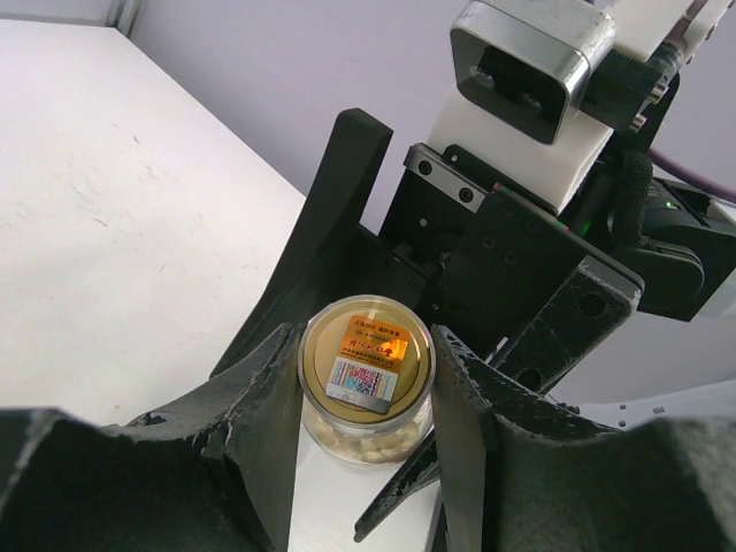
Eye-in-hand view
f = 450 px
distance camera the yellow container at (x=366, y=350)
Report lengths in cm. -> 13
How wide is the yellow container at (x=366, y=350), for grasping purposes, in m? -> 0.04
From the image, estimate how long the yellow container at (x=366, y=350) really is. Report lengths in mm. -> 53
